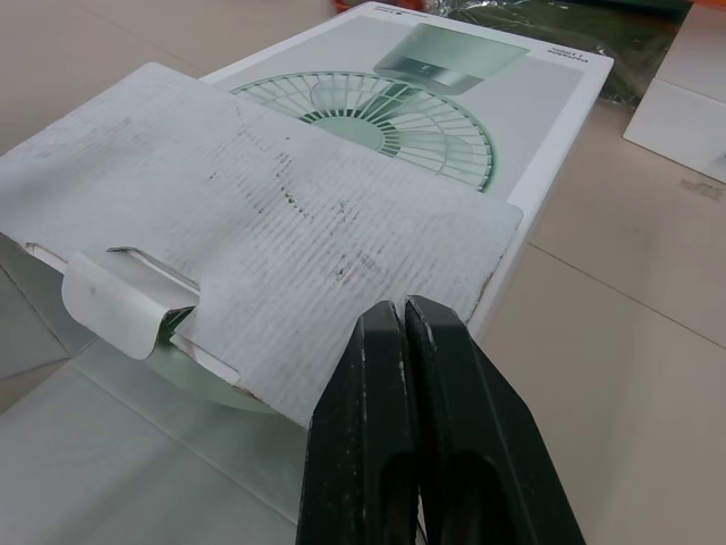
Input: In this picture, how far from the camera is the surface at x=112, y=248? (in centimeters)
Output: 11.0 cm
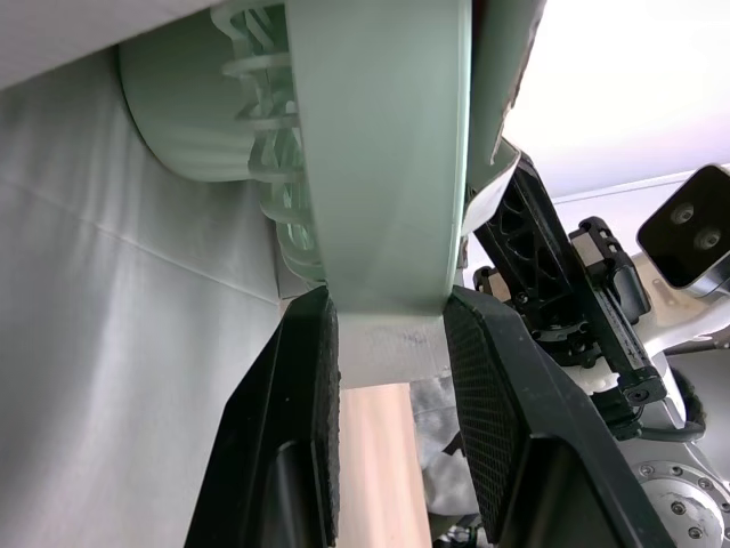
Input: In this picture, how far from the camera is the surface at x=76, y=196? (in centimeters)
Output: 10.2 cm
